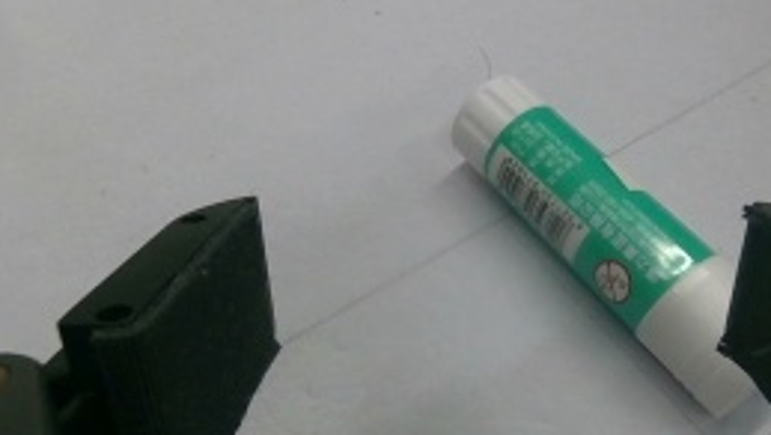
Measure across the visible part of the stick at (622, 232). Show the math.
Actual span ≈ 2.4 cm
Opposite edges: (578, 275), (655, 201)
Span in the image = √((655 - 578)² + (275 - 201)²) = 107 px
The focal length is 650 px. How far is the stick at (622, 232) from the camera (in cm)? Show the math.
Distance from the camera = focal length × actual span / span in the image = 650 × 2.4 / 107 = 14.6 cm
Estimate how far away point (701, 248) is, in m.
0.140
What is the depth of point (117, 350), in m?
0.070
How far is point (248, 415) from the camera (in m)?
0.140
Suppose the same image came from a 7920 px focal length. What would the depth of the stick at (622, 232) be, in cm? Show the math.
Distance from the camera = focal length × actual span / span in the image = 7920 × 2.4 / 107 = 177.6 cm
